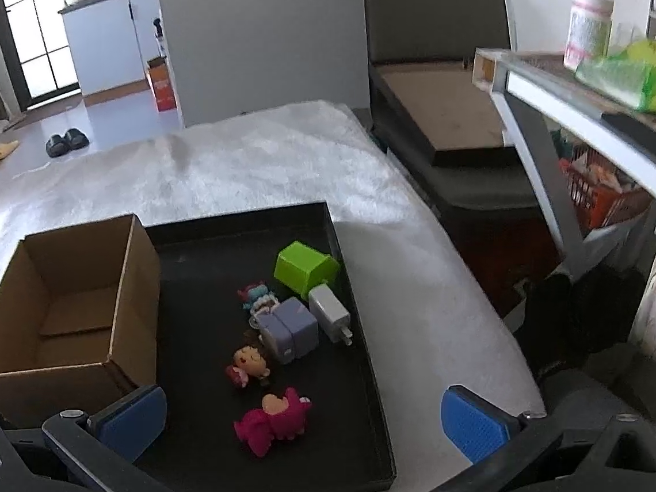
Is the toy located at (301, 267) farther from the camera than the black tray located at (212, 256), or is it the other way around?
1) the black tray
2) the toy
1) the black tray
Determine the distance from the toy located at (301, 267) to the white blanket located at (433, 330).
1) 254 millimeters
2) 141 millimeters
2) 141 millimeters
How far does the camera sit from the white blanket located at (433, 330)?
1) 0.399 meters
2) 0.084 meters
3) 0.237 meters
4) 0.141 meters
1) 0.399 meters
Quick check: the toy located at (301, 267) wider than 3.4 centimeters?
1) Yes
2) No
1) Yes
